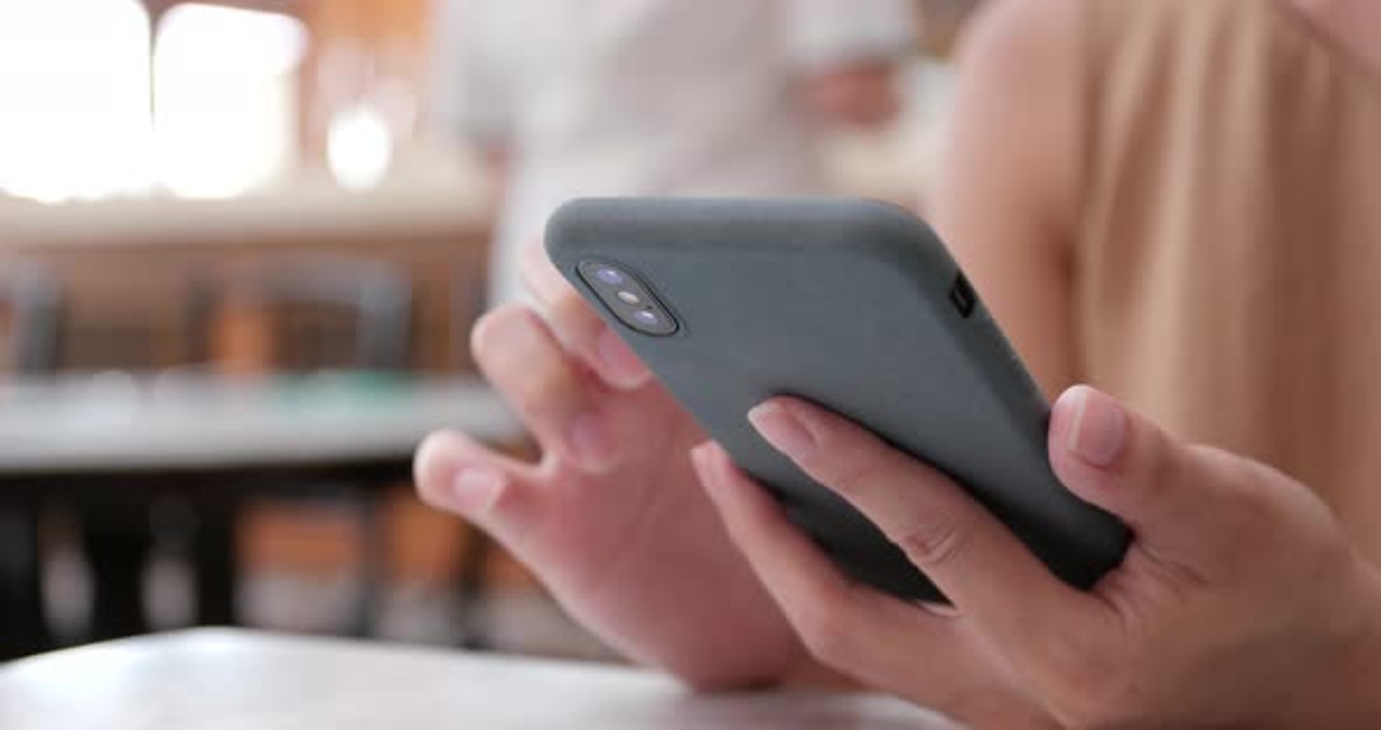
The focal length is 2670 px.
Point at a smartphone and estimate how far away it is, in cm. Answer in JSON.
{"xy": [832, 354], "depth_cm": 50.4}
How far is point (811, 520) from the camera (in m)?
0.612
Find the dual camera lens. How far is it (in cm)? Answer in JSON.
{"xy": [628, 298], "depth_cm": 51.9}
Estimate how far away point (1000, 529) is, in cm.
54.1
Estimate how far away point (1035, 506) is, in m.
0.537
